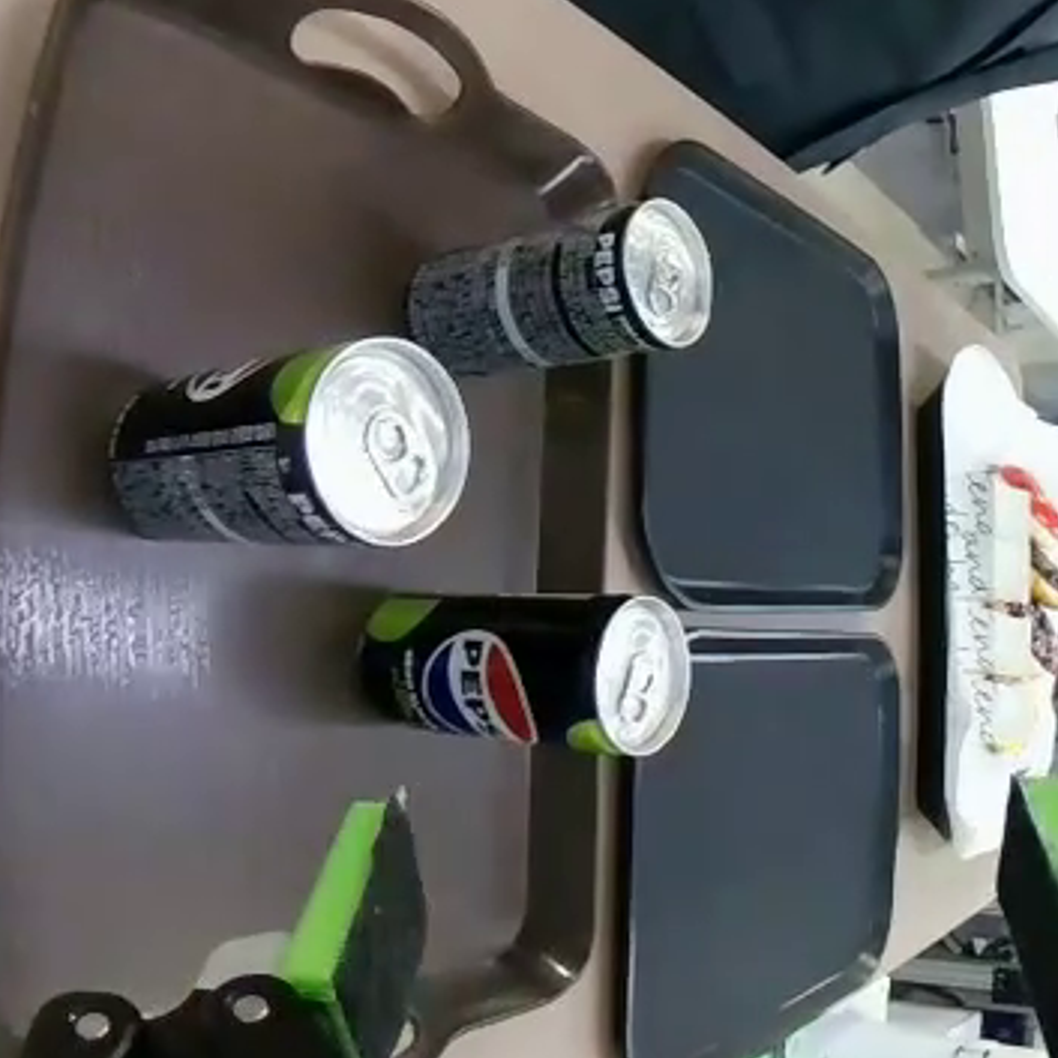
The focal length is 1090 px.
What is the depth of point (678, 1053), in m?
0.541
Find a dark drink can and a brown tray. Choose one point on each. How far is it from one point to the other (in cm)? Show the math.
Dark drink can: pixel (618, 286), depth ≈ 35.3 cm
Brown tray: pixel (226, 202), depth ≈ 35.6 cm
Offset in the image plane ≈ 14.4 cm
Depth offset = 35.6 - 35.3 = 0.3 cm
Straight-line distance = √(offset in the image plane² + depth offset²) = √(14.4² + 0.3²) = 14.4 cm
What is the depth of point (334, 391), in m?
0.250
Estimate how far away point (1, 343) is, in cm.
28.3
